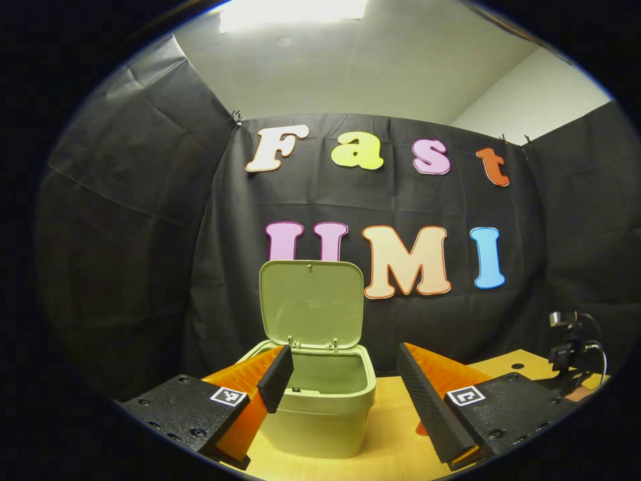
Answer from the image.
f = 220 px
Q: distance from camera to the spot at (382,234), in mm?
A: 747 millimeters
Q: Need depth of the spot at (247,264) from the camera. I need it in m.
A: 0.785 meters
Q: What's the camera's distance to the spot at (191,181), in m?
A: 0.713 meters
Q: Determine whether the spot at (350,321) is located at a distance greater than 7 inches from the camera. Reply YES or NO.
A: YES
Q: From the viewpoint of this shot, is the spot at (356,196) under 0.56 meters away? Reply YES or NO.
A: NO
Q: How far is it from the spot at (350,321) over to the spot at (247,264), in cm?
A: 54.5 centimeters
